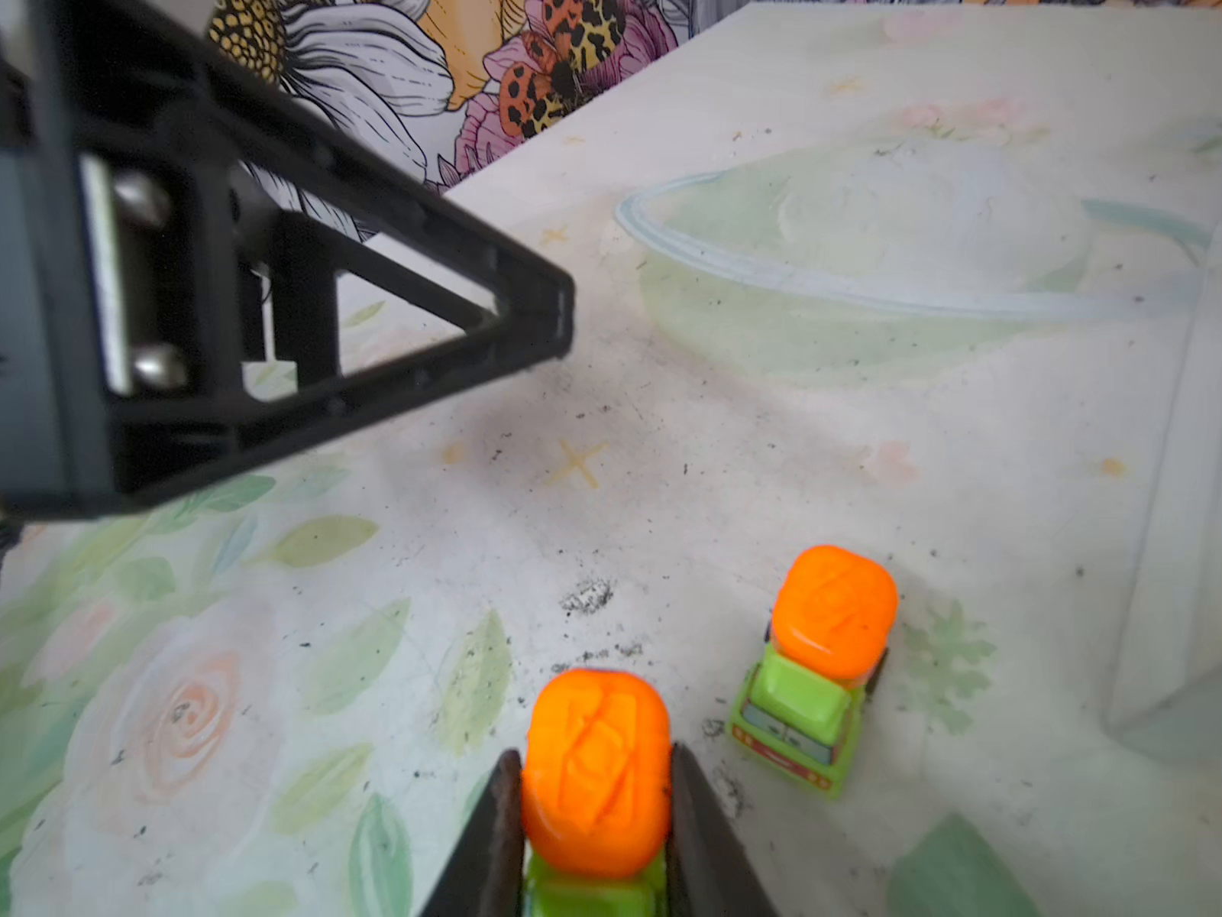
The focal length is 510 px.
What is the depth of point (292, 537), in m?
0.239
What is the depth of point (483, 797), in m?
0.080
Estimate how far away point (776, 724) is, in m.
0.121
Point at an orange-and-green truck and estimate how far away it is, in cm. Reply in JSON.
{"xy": [811, 679], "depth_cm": 11.7}
